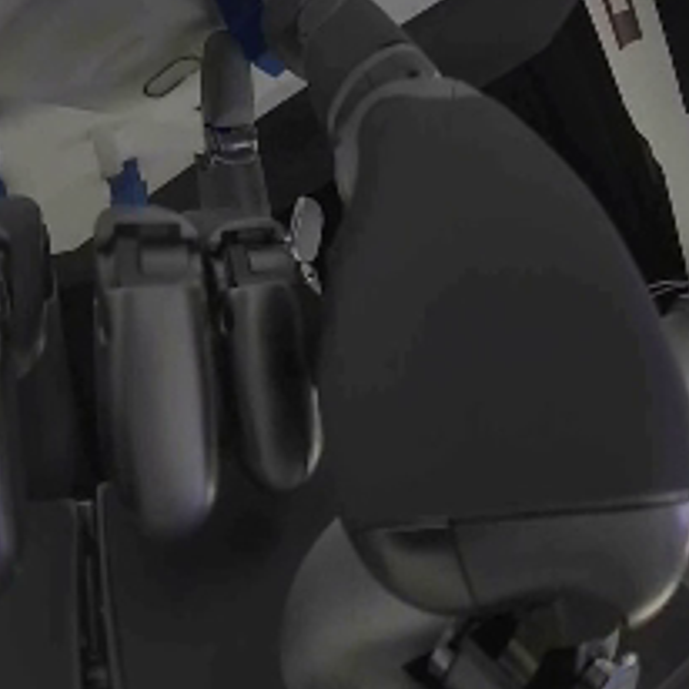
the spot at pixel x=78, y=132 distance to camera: 0.144 metres
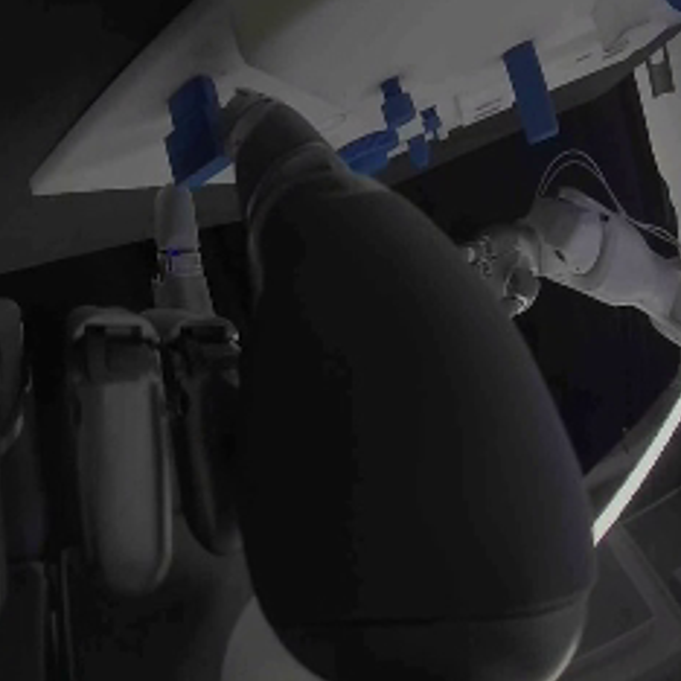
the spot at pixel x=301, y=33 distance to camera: 0.079 metres
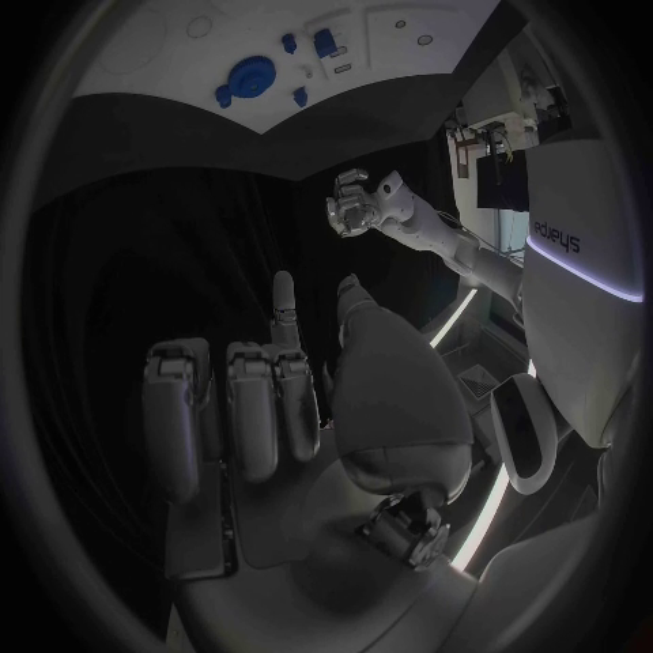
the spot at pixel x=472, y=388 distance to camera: 2.132 metres
